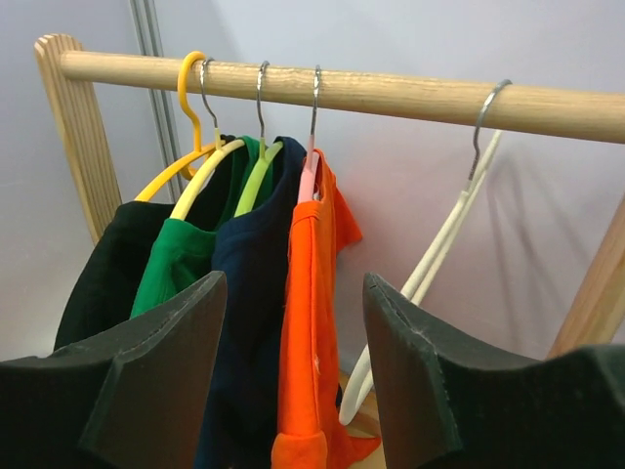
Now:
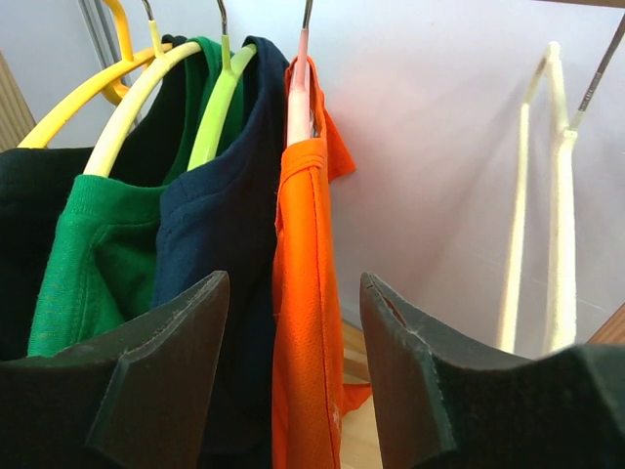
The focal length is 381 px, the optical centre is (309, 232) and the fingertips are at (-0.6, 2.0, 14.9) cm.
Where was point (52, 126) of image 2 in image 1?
[152, 189]
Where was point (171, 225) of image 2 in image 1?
[222, 248]
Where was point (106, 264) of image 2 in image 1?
[177, 276]
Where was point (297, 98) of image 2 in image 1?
[305, 175]
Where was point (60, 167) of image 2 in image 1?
[155, 215]
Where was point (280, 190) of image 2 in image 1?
[291, 231]
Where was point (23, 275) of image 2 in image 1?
[128, 283]
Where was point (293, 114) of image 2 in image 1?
[302, 185]
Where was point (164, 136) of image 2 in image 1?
[214, 201]
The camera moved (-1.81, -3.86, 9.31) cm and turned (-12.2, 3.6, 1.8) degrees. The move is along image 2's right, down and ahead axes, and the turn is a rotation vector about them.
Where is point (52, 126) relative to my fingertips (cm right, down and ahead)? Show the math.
Match in image 1: (152, 189)
Lens distortion: small
Corrected for the turn = (152, 189) rotated by (12.2, -3.6, -1.8) degrees = (112, 107)
Parallax in x = 112 - 52 = 60 px
Pixels from centre = 112 - 309 = -197 px
Depth = (focal length × move right - pixels from centre × move ahead) / parallax = (381 × (-1.81) - (-197) × 9.31) / 60 = (-689.61 - (-1834.07)) / 60 = 1144.46 / 60 = 19.1 cm
Right of the camera ≈ -13.1 cm
Down from the camera ≈ -5.3 cm
Offset = (right, down, depth) - fingertips = (-13.1, -5.3, 19.1) - (-0.6, 2.0, 14.9) = (-12.5, -7.3, 4.2) cm
Would the fingertips close on that exact spot? no
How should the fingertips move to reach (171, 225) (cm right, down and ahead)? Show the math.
Match in image 1: (222, 248)
Lens distortion: small
Corrected for the turn = (222, 248) rotated by (12.2, -3.6, -1.8) degrees = (194, 169)
Parallax in y = 169 - 225 = -56 px
Pixels from centre = 169 - 232 = -63 px
Depth = (focal length × move down - pixels from centre × move ahead) / parallax = (381 × (-3.86) - (-63) × 9.31) / (-56) = (-1470.66 - (-586.53)) / (-56) = -884.13 / (-56) = 15.8 cm
Right of the camera = (x - centre x) × depth / focal length = (171 - 309) × 15.8 / 381 = -5.7 cm
Down from the camera = (y - centre y) × depth / focal length = (225 - 232) × 15.8 / 381 = -0.3 cm
Offset = (right, down, depth) - fingertips = (-5.7, -0.3, 15.8) - (-0.6, 2.0, 14.9) = (-5.1, -2.3, 0.9) cm
Would the fingertips close on that exact spot? no
